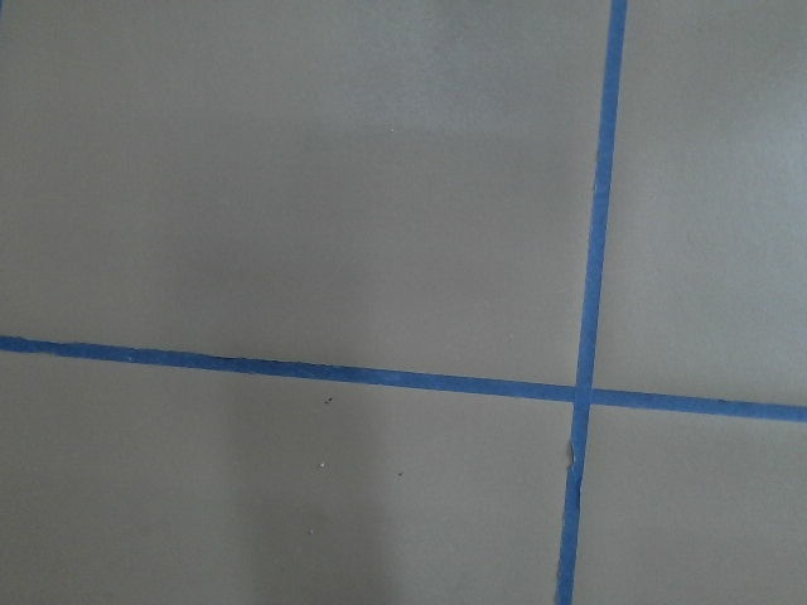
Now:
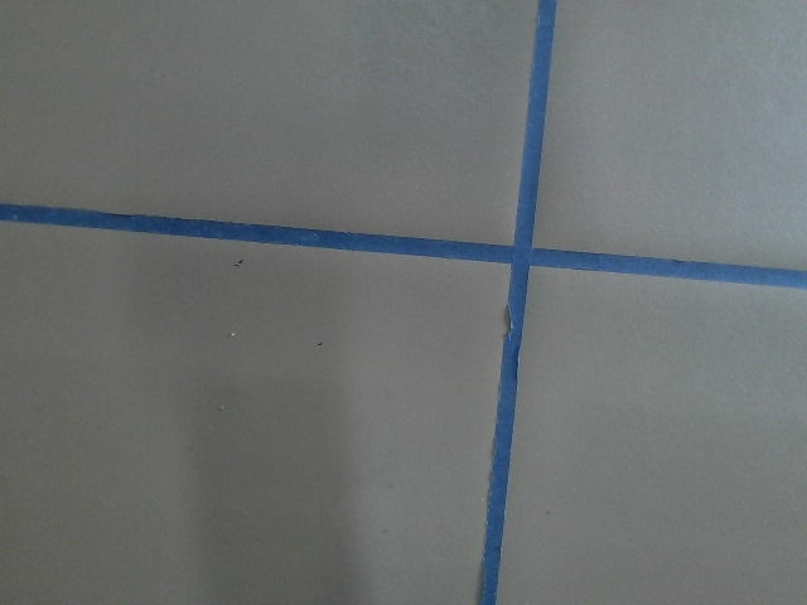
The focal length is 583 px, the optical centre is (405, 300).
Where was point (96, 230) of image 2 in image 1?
[202, 370]
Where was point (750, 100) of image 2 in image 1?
[785, 257]
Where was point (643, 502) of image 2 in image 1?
out of view
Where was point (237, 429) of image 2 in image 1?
[324, 551]
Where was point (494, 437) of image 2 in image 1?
[559, 561]
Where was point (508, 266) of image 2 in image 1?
[571, 404]
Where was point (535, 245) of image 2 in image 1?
[594, 385]
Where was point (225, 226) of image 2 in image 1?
[316, 367]
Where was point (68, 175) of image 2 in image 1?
[178, 322]
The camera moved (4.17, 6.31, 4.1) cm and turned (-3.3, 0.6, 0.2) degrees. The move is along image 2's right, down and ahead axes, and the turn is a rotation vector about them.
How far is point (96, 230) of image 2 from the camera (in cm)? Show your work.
Match in image 1: (202, 370)
Lens distortion: small
Without the rotation = (202, 370) rotated by (3.3, -0.6, -0.2) degrees = (196, 337)
Parallax in y = 337 - 230 = 107 px
Pixels from centre = 337 - 300 = 37 px
Depth = (focal length × move down - pixels from centre × move ahead) / parallax = (583 × 6.31 - 37 × 4.1) / 107 = (3678.73 - 151.7) / 107 = 3527.03 / 107 = 33.0 cm
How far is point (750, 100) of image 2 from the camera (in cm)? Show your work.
Match in image 1: (785, 257)
Lens distortion: small
Without the rotation = (785, 257) rotated by (3.3, -0.6, -0.2) degrees = (778, 222)
Parallax in y = 222 - 100 = 122 px
Pixels from centre = 222 - 300 = -78 px
Depth = (focal length × move down - pixels from centre × move ahead) / parallax = (583 × 6.31 - (-78) × 4.1) / 122 = (3678.73 - (-319.8)) / 122 = 3998.53 / 122 = 32.8 cm
